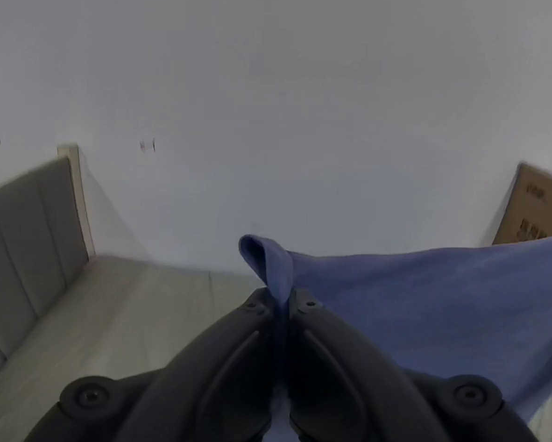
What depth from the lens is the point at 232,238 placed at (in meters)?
0.797

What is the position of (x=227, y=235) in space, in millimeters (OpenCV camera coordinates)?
(-146, 46, 793)

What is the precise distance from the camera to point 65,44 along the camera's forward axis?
0.508m

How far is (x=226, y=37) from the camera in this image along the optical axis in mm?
541

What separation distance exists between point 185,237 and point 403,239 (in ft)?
2.281

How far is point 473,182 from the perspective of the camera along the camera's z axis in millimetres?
727

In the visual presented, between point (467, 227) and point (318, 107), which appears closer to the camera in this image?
point (318, 107)

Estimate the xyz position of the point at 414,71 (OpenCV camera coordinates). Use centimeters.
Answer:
(37.7, -39.2, 57.4)

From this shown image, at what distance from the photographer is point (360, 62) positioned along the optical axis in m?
0.570

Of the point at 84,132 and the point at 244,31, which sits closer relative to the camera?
the point at 244,31

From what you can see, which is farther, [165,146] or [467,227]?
[467,227]

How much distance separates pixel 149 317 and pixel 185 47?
70.1 centimetres

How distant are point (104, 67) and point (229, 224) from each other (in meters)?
0.592

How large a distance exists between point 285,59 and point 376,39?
0.248 meters

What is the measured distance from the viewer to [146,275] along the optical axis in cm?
76.9

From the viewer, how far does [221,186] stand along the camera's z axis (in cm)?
72.1

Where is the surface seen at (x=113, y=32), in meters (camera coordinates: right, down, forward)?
(-0.457, -0.497, 0.511)

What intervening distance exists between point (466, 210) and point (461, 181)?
12.2 centimetres

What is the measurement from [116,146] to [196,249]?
0.396 meters

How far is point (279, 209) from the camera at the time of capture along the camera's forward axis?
2.479 feet

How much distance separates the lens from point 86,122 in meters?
0.624
